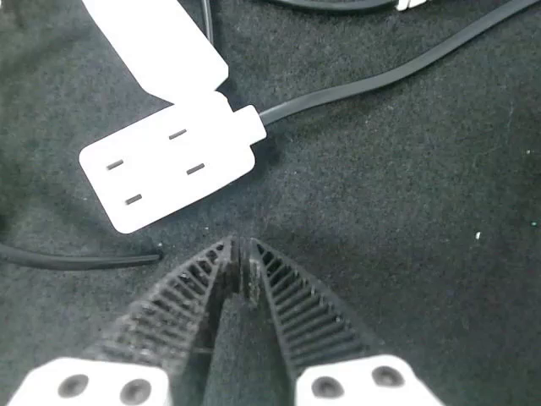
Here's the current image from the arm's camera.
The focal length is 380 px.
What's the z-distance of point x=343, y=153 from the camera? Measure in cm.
14.0
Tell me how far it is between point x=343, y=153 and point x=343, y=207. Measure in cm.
2.0
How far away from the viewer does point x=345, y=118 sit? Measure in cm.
13.8
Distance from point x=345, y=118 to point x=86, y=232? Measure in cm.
10.1
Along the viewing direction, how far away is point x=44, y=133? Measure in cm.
14.1
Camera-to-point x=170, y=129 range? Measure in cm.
13.0
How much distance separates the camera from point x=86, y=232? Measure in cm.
13.8
